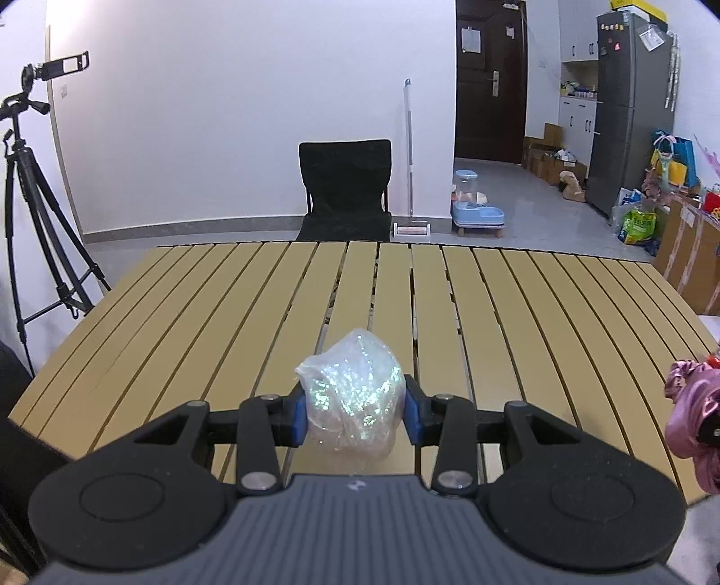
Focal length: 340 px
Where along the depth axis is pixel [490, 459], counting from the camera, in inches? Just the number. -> 10.8
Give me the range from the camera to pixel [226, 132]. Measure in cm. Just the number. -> 163.2
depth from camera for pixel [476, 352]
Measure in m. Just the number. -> 0.397
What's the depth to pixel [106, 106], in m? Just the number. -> 1.508
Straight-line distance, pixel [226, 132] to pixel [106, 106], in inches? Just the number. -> 40.8
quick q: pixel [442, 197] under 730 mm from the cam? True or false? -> False
